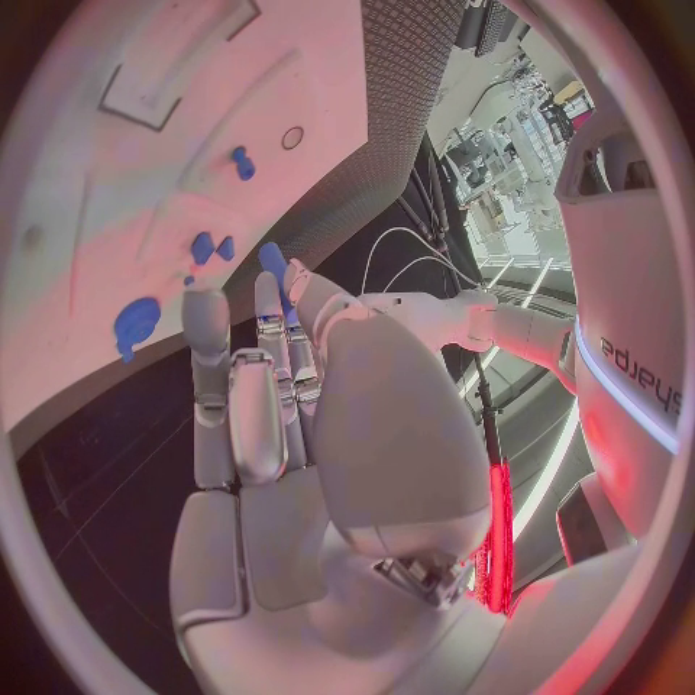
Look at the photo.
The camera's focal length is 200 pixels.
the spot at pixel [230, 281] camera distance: 30.3 cm.
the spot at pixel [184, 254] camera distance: 15.6 cm.
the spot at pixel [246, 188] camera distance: 15.2 cm.
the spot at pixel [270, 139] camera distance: 12.0 cm.
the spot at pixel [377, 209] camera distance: 51.6 cm.
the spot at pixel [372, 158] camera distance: 25.5 cm.
